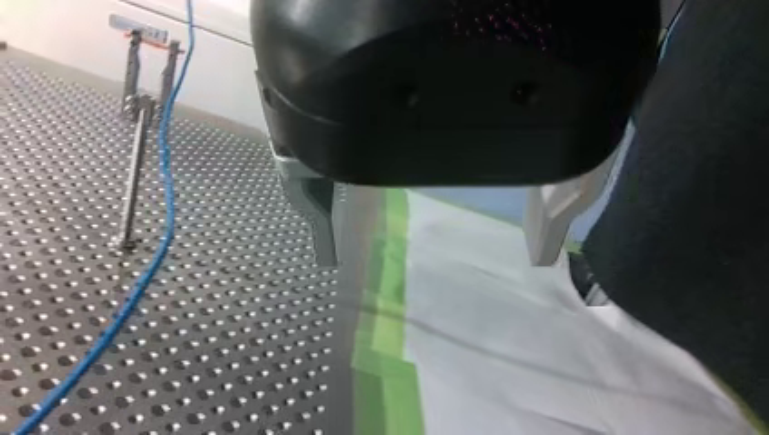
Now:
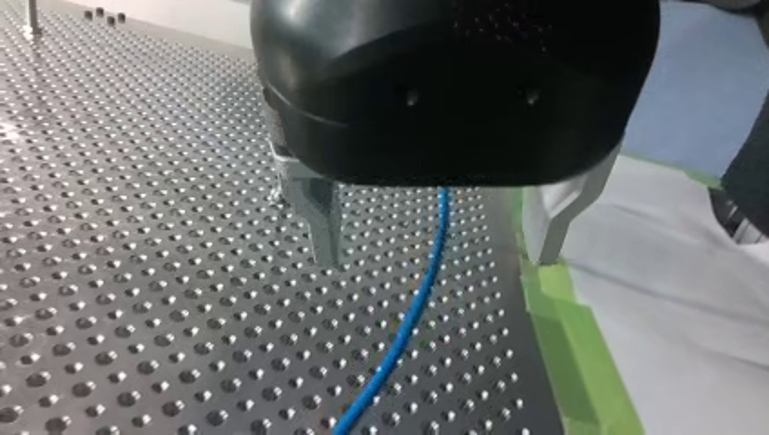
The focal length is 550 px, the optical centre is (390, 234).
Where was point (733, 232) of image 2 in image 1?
[585, 295]
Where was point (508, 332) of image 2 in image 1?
[326, 388]
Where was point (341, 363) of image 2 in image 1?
[138, 418]
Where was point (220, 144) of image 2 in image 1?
[73, 186]
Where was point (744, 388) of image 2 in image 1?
out of view
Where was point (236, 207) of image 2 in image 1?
[70, 253]
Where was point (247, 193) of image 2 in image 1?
[87, 238]
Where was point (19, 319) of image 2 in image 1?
out of view
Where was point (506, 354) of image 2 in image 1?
[318, 410]
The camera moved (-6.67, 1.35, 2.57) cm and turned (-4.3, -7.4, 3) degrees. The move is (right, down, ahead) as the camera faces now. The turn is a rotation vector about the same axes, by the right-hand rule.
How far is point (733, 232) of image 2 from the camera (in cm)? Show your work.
In image 1: (585, 295)
Lens distortion: small
Corrected for the turn = (585, 295) rotated by (4.3, 7.4, -3) degrees = (670, 243)
Disparity in x = 670 − 733 = -63 px
Pixels from centre = 670 − 390 = 280 px
Depth = (focal length × move right − pixels from centre × move ahead) ÷ disparity = (550 × (-6.67) − 280 × 2.57) ÷ (-63) = (-3668.5 − 719.6) ÷ (-63) = -4388.1 ÷ (-63) = 69.7 cm
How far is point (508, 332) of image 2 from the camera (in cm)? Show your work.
In image 1: (326, 388)
Lens distortion: small
Corrected for the turn = (326, 388) rotated by (4.3, 7.4, -3) degrees = (405, 345)
Disparity in x = 405 − 508 = -103 px
Pixels from centre = 405 − 390 = 15 px
Depth = (focal length × move right − pixels from centre × move ahead) ÷ disparity = (550 × (-6.67) − 15 × 2.57) ÷ (-103) = (-3668.5 − 38.55) ÷ (-103) = -3707.05 ÷ (-103) = 36.0 cm
